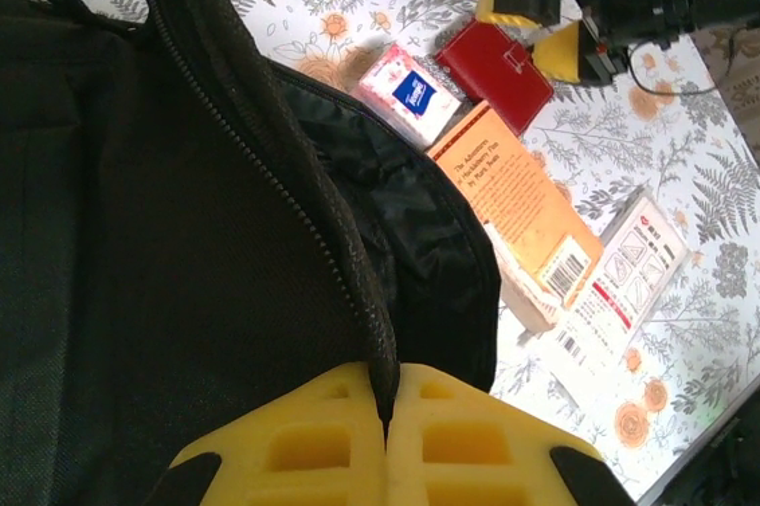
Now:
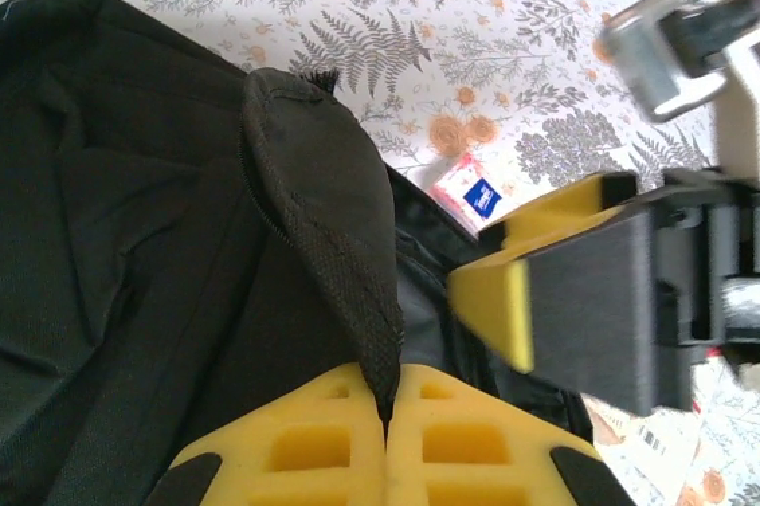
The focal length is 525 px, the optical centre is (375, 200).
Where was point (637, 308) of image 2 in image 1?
out of view
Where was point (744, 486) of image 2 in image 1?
[684, 385]
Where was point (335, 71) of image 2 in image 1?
hidden
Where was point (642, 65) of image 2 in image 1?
moved
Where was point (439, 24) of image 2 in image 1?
out of view
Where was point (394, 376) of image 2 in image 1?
on the gripper
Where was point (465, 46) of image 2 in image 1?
out of view
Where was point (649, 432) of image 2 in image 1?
[587, 364]
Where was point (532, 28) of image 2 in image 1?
out of view
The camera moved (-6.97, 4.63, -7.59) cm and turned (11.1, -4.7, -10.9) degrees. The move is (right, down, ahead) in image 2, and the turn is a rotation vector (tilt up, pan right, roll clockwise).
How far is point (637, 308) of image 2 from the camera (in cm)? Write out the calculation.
In image 1: out of view, so can't triangulate
Estimated depth ≈ 14.2 cm
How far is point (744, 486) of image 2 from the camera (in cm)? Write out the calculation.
In image 1: (684, 385)
Lens distortion: small
Without the rotation = (684, 385) rotated by (-11.1, 4.7, 10.9) degrees = (725, 596)
Disparity in y = 596 − 486 = 110 px
Pixels from centre = 596 − 200 = 396 px
Depth = (focal length × move down − pixels from centre × move ahead) ÷ disparity = (525 × 4.63 − 396 × (-7.59)) ÷ 110 = (2430.75 − (-3005.64)) ÷ 110 = 5436.39 ÷ 110 = 49.4 cm
